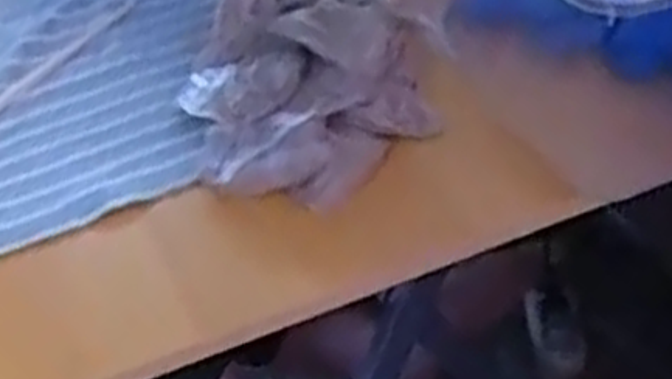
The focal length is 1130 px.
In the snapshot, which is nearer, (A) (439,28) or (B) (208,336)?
(B) (208,336)

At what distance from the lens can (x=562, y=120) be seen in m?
0.670

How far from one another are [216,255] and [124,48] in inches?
9.98

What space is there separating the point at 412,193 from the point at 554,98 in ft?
0.393

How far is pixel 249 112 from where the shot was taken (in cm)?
65.4

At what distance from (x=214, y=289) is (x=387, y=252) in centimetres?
9.4

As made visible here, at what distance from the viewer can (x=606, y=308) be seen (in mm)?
1252

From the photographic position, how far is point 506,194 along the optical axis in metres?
0.629

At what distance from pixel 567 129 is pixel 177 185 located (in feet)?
0.761

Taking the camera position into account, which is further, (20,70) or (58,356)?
(20,70)

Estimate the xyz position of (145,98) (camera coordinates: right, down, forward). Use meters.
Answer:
(-0.125, -0.059, 0.738)

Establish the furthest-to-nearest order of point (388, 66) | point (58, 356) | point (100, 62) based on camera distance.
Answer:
point (100, 62)
point (388, 66)
point (58, 356)

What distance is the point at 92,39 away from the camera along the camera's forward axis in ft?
2.660

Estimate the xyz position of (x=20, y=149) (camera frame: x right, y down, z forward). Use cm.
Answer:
(-19.5, -2.4, 69.9)

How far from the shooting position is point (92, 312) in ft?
1.850

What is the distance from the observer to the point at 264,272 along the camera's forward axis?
585mm

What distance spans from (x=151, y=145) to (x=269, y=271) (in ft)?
0.482

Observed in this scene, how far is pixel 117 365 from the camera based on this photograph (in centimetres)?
54.2

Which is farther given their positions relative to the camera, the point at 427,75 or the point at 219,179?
the point at 427,75

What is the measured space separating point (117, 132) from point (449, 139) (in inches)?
8.17

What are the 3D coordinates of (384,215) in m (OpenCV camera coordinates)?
(0.027, 0.014, 0.620)

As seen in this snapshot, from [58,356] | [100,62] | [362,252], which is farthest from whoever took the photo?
[100,62]

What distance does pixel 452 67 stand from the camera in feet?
2.307
